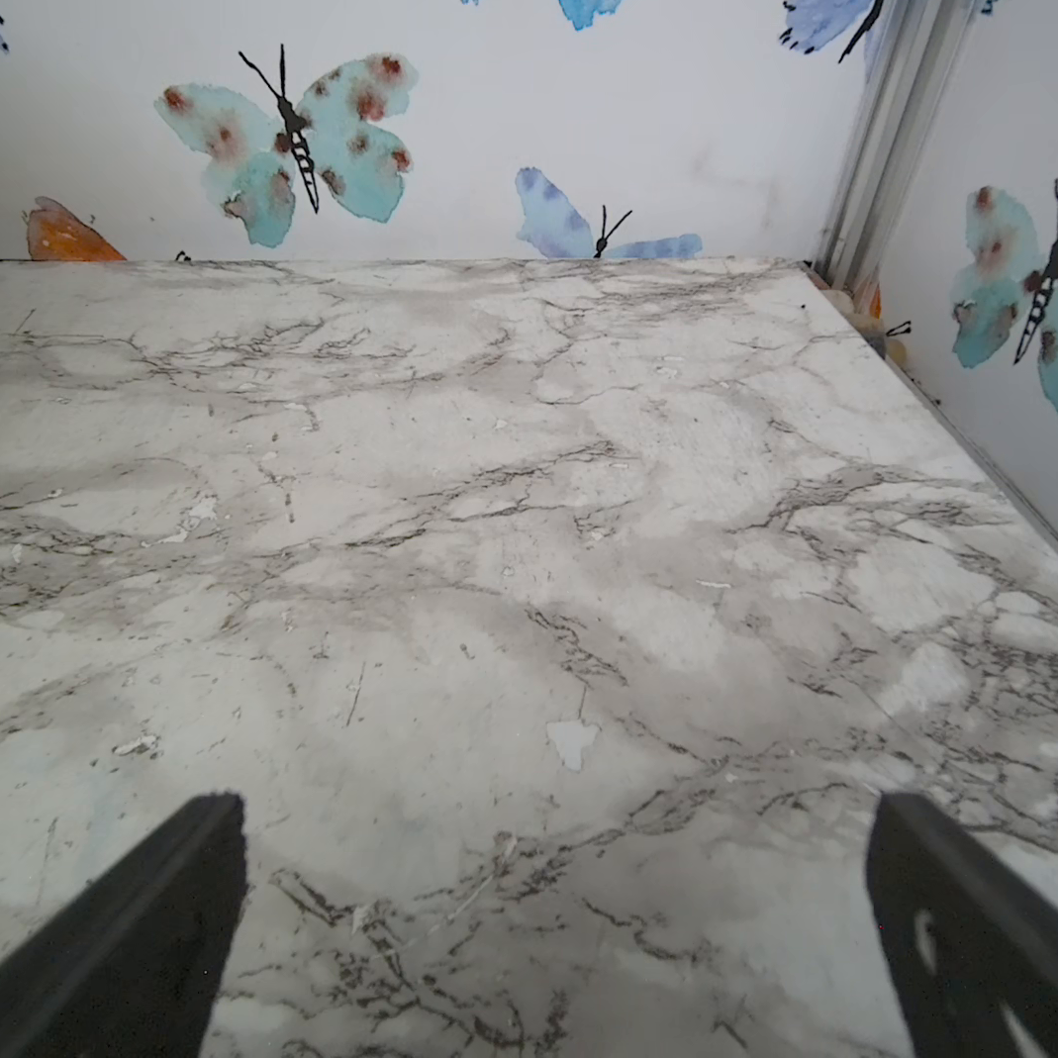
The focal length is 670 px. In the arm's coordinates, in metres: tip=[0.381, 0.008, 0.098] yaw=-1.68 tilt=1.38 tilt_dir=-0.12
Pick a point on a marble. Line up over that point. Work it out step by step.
Marble: pixel (529, 565)
Going straight down, the gripper lands at: (514, 1036)
Error right in the image ≈ 0.001 m
Error up in the image ≈ 0.131 m
Image right, in the arm's axes = (cos(yaw), sin(yaw)) = (cos(-1.68), sin(-1.68)) = (-0.109, -0.994)
Image up, in the arm's axes = (-sin(yaw), cos(yaw)) = (0.994, -0.109)
Move = error right × image right + error up × image up = 0.001 × (-0.109, -0.994) + 0.131 × (0.994, -0.109) = (0.130, -0.015) m
Goal = tip + move = (0.381, 0.008) + (0.130, -0.015) = (0.511, -0.007) m
Distance to move = √(0.130² + (-0.015)²) = 0.131 m
Lined up before moving (within 0.02 m)? 0.131 ≥ 0.02, so no
